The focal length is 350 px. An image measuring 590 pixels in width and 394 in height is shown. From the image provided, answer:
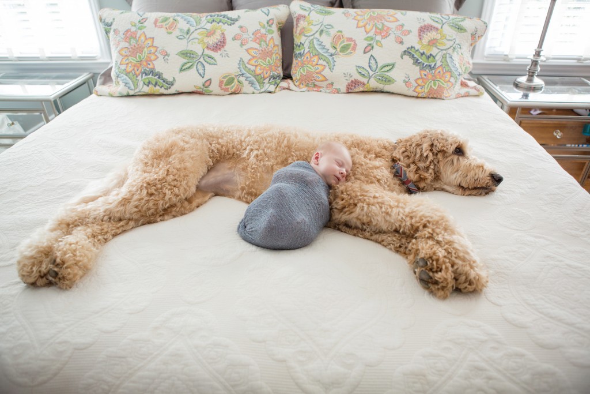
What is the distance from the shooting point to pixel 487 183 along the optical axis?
4.29 feet

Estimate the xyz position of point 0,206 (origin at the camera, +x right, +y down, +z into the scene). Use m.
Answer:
(-1.04, 0.03, 1.23)

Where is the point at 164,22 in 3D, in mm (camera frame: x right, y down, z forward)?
(-787, -1049, 2096)

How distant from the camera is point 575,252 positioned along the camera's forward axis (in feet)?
3.32

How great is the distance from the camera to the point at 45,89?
8.28 feet

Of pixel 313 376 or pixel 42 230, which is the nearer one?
pixel 313 376

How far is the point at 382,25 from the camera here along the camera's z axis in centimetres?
207

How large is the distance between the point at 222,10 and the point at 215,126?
134cm

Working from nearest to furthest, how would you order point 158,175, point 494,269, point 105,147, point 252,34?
point 494,269
point 158,175
point 105,147
point 252,34

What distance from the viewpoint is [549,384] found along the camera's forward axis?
714 mm

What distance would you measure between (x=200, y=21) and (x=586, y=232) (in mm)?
2162

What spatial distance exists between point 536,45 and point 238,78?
2331mm

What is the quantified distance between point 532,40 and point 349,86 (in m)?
1.67

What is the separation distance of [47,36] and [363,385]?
3.53 metres

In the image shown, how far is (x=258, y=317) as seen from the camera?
837 millimetres

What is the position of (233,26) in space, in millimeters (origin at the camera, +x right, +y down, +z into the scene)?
(-374, -1036, 2119)

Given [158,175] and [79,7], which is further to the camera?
[79,7]

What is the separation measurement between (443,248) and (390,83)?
140 cm

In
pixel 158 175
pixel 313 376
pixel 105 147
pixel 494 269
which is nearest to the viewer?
pixel 313 376

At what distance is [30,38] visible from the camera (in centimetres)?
289

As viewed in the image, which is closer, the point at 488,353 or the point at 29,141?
the point at 488,353

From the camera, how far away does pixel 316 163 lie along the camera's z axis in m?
1.29

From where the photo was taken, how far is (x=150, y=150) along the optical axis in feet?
4.34
